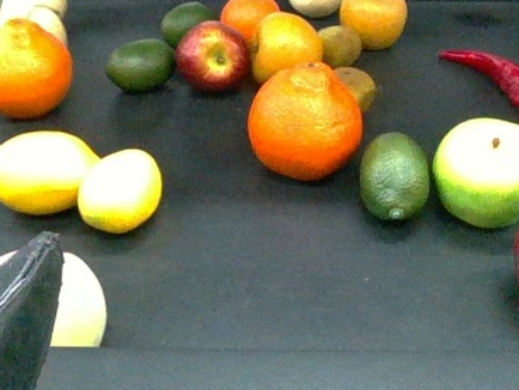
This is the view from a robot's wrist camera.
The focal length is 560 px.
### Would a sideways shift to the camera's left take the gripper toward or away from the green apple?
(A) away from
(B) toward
A

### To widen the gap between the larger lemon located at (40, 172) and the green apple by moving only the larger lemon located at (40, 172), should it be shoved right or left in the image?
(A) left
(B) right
A

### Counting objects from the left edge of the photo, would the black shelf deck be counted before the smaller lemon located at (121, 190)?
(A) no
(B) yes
A

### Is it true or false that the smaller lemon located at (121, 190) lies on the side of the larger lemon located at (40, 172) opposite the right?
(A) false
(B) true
A

